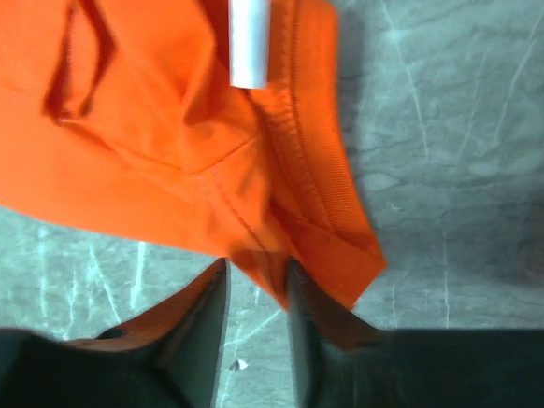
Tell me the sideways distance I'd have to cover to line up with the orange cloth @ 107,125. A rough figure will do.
Maybe 3 in left.
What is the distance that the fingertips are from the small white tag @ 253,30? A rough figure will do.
I'd put it at 3 in.
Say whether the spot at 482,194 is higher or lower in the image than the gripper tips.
In the image, the spot at 482,194 appears higher than the gripper tips.
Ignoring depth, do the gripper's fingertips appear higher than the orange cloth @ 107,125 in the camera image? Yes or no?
No.
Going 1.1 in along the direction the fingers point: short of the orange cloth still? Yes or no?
Yes
